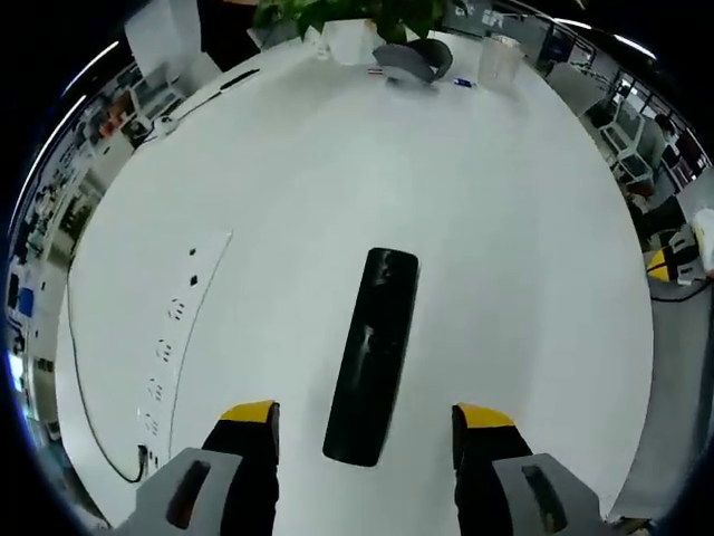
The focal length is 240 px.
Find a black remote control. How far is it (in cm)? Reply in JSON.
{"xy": [374, 353], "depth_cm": 14.6}
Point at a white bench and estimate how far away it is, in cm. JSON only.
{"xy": [502, 246], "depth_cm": 18.3}
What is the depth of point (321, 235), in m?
0.188
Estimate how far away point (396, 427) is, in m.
0.141
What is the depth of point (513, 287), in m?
0.171
